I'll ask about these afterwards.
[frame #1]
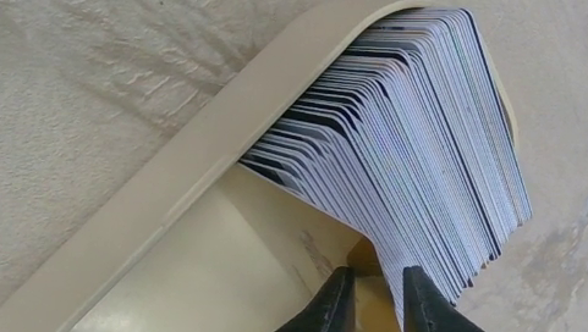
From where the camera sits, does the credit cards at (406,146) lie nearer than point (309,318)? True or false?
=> False.
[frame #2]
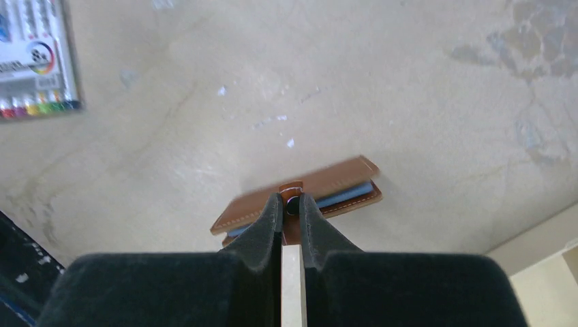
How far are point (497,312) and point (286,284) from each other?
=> Approx. 24 cm.
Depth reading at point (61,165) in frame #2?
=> Approx. 26 cm.
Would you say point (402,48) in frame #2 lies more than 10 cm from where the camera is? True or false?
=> True.
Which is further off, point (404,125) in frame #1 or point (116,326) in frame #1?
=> Point (116,326) in frame #1.
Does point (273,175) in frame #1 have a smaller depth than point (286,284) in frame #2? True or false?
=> True.
